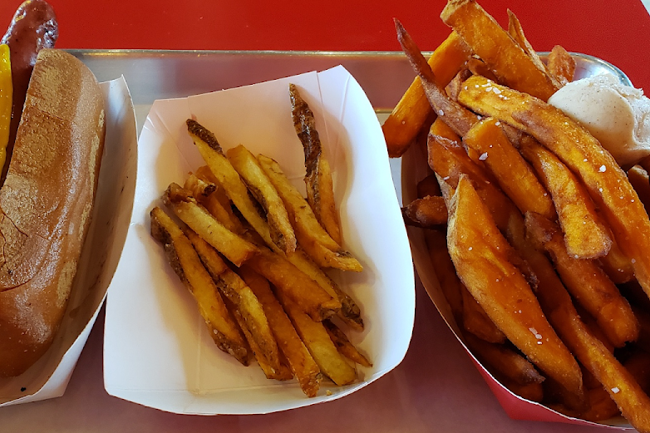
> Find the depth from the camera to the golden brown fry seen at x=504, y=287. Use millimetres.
I'd estimate 337 mm.
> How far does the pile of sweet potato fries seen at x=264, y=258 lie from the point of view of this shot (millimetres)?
It's about 388 mm away.
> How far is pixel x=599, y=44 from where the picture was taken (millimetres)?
The depth is 563 mm.
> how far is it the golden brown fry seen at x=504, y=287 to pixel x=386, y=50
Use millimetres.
Looks like 263 mm.
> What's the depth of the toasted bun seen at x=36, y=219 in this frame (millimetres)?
Around 391 mm.
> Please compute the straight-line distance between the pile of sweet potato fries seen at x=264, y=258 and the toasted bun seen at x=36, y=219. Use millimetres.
That's roughly 101 mm.
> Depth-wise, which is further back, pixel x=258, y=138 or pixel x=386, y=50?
Probably pixel x=386, y=50.
